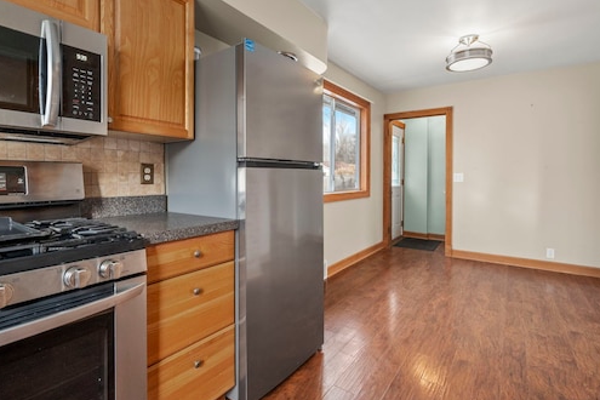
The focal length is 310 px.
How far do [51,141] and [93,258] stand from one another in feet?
2.34

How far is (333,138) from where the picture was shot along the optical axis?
3675mm

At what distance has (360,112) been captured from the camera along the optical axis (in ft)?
14.1

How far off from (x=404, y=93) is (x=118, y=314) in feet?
15.1

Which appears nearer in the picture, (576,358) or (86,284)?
(86,284)

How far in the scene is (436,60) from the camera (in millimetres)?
3331

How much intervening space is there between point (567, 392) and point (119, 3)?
2.91 metres

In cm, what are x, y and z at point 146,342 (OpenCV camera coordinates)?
(-56, 51, 115)

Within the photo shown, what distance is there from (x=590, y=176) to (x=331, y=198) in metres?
2.95

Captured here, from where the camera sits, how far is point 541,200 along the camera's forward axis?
379cm

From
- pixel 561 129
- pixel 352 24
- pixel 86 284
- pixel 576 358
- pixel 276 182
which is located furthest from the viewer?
pixel 561 129

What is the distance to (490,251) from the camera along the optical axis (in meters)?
4.14

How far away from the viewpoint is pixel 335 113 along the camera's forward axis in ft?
12.2

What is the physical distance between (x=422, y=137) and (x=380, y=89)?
5.77 ft

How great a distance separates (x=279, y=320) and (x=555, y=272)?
3.77 m

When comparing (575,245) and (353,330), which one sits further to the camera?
(575,245)

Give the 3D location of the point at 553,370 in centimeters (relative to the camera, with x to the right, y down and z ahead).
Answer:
(148, 98, 189)

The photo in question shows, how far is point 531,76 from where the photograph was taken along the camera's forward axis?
3734 millimetres

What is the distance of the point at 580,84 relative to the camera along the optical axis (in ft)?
11.5

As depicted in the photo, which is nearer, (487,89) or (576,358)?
(576,358)

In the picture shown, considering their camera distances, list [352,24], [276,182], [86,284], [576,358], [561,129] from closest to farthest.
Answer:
[86,284] → [276,182] → [576,358] → [352,24] → [561,129]

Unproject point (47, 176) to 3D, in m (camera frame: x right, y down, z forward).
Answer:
(-1.09, -0.11, 1.31)

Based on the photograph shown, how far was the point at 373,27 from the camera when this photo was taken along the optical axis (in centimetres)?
258
